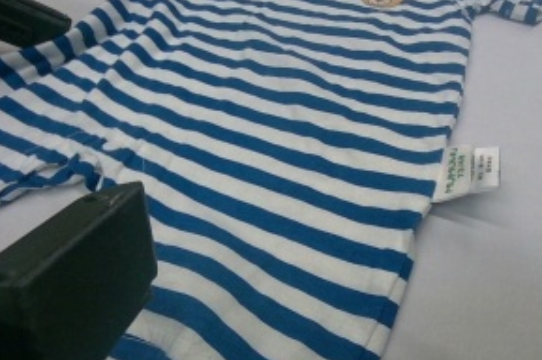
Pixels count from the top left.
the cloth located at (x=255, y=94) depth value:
227 mm
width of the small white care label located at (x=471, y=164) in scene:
23 mm
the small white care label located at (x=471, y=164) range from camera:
169 mm
